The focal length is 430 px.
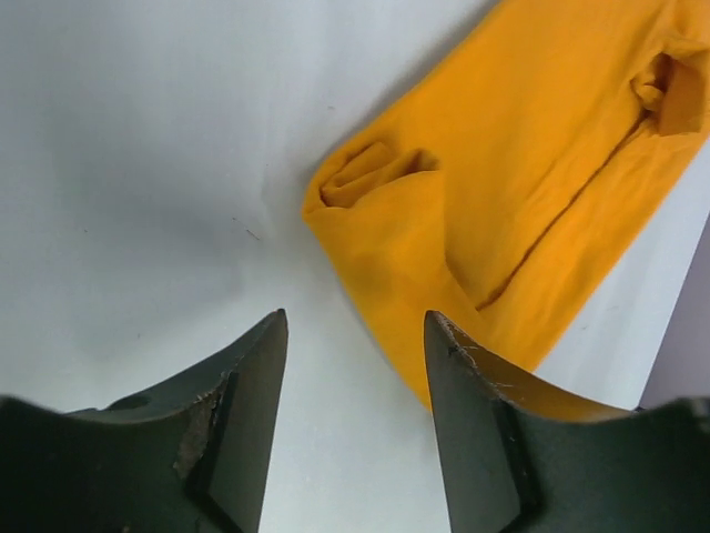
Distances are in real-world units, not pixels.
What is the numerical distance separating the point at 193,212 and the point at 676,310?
699mm

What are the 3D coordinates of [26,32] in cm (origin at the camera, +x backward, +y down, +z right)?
(-10.2, -5.6, -7.9)

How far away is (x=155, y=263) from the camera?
5.42 inches

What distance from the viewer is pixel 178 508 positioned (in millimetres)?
68

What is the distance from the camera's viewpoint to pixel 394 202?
166 mm

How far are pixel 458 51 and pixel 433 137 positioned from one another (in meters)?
0.036

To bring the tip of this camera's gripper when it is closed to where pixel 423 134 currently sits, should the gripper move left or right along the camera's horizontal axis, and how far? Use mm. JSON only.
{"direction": "right", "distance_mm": 29}

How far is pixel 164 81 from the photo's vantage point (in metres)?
0.123

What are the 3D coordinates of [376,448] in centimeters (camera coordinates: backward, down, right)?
(-24.0, 9.9, 1.0)

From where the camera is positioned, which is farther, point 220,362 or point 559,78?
point 559,78

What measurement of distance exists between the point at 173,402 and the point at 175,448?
0.048 feet

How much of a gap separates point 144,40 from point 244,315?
0.093 meters

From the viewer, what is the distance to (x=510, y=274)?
0.269 metres

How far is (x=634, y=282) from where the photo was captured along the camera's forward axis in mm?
426

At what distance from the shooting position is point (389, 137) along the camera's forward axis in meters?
0.174

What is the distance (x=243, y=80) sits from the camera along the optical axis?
0.448 ft

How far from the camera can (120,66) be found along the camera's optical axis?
4.55 inches

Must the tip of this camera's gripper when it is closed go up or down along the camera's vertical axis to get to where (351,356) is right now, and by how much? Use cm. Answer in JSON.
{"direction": "down", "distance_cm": 2.3}

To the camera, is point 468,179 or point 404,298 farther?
point 468,179

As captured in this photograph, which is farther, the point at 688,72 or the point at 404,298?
the point at 688,72

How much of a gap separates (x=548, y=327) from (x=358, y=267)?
203 mm

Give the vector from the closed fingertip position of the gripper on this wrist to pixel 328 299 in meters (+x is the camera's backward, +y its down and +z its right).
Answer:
(-0.037, -0.005, -0.011)

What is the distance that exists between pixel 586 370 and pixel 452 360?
376mm

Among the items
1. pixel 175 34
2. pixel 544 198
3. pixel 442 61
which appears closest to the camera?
pixel 175 34

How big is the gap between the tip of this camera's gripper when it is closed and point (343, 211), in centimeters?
3.9

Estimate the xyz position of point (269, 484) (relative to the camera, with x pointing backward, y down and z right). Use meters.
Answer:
(-0.198, 0.098, -0.041)

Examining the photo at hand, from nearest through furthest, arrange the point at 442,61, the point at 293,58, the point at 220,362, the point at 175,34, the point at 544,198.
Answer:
the point at 220,362 → the point at 175,34 → the point at 293,58 → the point at 442,61 → the point at 544,198
